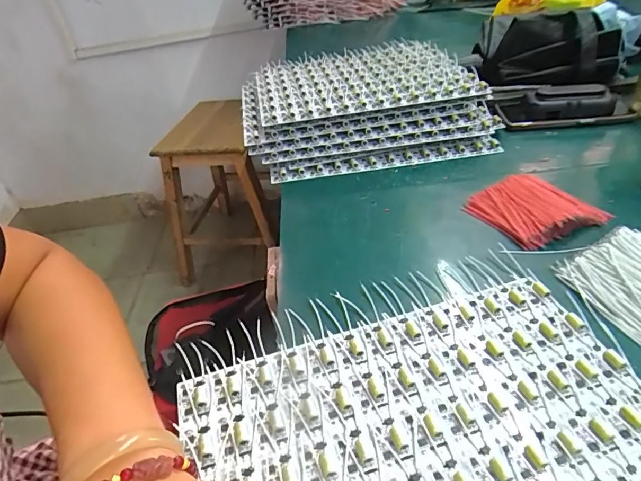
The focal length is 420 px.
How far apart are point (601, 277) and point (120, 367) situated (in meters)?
0.361

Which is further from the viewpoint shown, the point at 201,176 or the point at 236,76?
the point at 201,176

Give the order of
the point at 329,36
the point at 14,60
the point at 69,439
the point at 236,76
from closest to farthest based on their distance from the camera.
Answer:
the point at 69,439 → the point at 329,36 → the point at 236,76 → the point at 14,60

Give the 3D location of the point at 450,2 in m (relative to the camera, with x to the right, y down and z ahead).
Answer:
(0.313, -0.575, 1.015)

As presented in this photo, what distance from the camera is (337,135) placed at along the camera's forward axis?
1.713ft

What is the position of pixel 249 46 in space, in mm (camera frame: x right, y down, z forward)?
(-200, -547, 1187)

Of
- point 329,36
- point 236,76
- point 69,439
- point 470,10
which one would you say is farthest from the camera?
point 236,76

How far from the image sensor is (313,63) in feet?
2.262

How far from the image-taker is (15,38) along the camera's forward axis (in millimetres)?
1374

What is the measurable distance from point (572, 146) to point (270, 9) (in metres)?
0.873

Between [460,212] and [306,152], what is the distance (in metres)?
0.200

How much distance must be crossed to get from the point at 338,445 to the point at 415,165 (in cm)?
35.7

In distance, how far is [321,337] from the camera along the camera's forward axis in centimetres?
32.0

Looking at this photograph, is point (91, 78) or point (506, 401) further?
point (91, 78)

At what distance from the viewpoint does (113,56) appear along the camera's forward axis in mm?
1420

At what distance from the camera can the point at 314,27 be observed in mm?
1075

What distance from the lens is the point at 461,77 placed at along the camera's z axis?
563mm

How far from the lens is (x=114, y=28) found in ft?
4.567

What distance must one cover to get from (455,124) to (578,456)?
391 mm

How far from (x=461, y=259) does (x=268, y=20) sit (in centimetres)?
100.0

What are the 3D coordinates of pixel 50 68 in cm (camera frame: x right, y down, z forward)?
(-92.9, -59.1, 144.4)

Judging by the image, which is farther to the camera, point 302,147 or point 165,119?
point 165,119

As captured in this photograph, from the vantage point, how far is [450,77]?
56.9 cm
